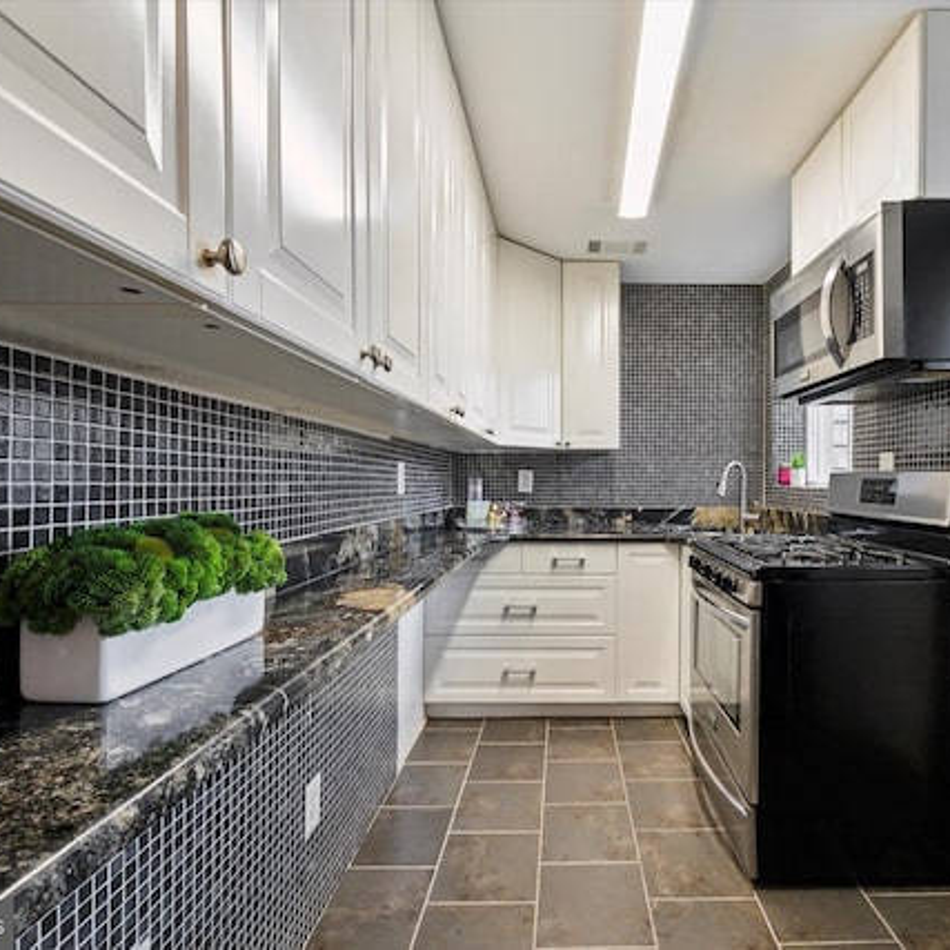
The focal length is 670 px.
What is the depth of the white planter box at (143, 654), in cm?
71.9
